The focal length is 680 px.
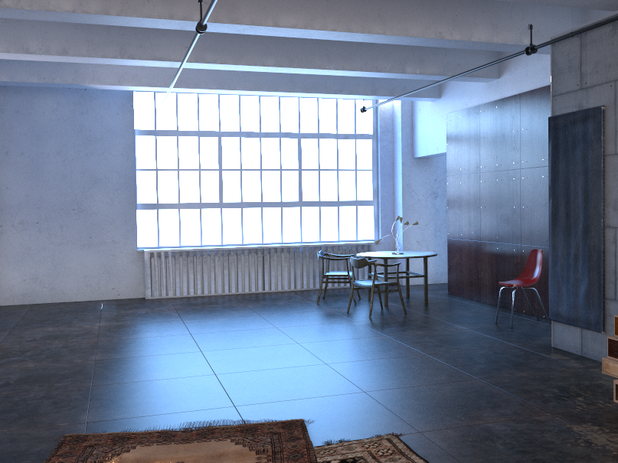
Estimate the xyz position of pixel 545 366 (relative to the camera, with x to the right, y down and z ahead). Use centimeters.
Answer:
(228, 130, 641)

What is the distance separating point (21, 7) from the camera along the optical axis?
21.2 ft

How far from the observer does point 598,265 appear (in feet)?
21.4

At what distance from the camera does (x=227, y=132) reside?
41.6 feet

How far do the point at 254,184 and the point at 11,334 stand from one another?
17.4 ft

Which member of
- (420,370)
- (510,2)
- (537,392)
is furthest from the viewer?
(510,2)

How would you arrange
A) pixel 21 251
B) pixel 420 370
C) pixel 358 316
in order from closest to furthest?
pixel 420 370 → pixel 358 316 → pixel 21 251

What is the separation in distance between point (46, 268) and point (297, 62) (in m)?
5.83

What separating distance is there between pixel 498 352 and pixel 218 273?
254 inches

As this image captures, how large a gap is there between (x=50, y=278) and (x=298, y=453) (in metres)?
8.77

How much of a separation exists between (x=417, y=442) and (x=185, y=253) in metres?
8.34

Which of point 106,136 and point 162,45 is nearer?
point 162,45

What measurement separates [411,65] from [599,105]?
3.69 meters

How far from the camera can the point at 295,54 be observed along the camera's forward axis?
30.3 ft

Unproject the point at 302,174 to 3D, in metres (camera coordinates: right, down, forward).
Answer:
(-0.11, -1.11, 13.12)

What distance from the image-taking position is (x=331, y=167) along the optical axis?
1328 centimetres

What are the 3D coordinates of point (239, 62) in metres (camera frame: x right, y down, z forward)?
(-0.92, -2.24, 9.03)

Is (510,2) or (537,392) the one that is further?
(510,2)

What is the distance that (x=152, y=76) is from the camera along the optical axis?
10647 mm

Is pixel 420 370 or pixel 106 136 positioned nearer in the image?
pixel 420 370

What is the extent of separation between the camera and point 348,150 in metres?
13.4

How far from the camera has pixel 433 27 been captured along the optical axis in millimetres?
7616

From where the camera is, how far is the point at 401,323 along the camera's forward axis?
9.00 metres
